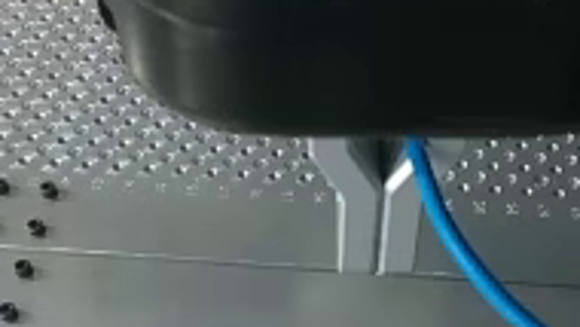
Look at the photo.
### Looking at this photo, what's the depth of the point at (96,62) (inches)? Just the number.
26.0

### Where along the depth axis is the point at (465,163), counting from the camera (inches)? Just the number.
23.5

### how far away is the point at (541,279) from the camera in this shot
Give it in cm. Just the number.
53.4

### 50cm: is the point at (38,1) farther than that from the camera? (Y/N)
Y

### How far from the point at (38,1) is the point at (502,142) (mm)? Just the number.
358

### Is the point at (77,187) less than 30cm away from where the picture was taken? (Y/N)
N

